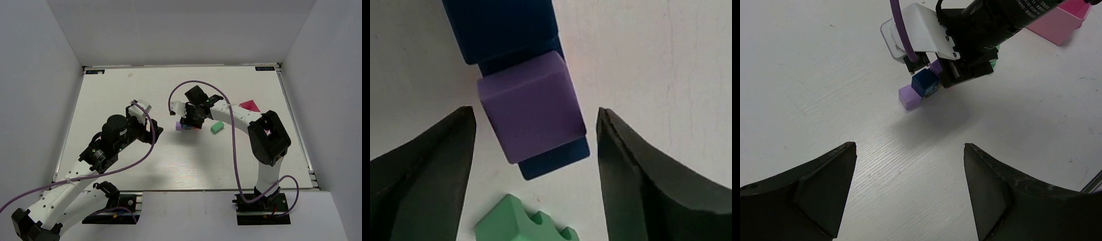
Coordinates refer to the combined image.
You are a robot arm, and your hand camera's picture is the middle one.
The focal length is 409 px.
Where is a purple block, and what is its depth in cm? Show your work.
Position in the image: (529, 101)
Edge pixels: (491, 124), (574, 92)
Size in pixels = √((574 − 491)² + (124 − 92)²) = 89 px
True size ≈ 2.9 cm
Depth = focal length × true size / size in pixels = 409 × 2.9 / 89 = 13.3 cm
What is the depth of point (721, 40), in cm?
21.7
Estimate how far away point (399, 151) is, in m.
0.100
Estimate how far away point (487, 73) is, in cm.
13.4
